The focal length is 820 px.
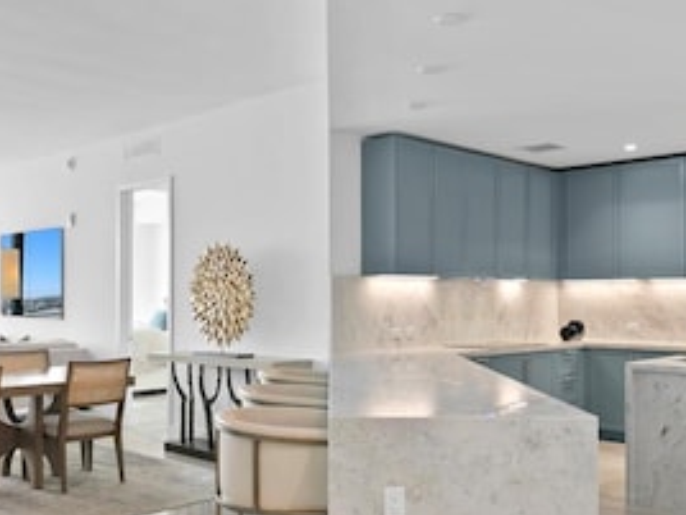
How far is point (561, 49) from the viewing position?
4187 millimetres

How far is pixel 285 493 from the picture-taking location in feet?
9.46

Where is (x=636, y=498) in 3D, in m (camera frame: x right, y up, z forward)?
(1.73, -1.43, 4.77)

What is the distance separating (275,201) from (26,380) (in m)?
2.21

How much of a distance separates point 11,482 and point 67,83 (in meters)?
2.77

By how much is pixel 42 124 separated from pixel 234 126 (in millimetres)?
1867

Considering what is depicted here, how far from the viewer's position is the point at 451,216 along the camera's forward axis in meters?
6.67

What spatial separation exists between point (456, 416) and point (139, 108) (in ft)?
15.6

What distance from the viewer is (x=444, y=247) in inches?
260

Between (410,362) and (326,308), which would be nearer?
(410,362)

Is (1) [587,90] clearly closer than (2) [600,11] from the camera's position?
No

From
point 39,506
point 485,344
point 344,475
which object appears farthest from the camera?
point 485,344

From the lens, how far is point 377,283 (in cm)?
656

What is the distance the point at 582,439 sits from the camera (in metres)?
2.62

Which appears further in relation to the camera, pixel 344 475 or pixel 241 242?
pixel 241 242

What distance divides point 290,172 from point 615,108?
7.69 ft

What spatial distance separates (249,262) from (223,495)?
3.52m

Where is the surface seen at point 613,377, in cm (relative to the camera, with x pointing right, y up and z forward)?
(232, -105, 699)

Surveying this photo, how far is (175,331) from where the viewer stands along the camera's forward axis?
7.03m

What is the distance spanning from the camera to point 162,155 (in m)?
7.32

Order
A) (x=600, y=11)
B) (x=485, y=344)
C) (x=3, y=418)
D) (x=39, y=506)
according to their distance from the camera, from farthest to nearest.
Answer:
(x=485, y=344)
(x=3, y=418)
(x=39, y=506)
(x=600, y=11)

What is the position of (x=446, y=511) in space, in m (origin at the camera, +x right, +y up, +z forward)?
(0.34, -0.83, 2.62)

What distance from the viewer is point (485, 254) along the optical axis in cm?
696
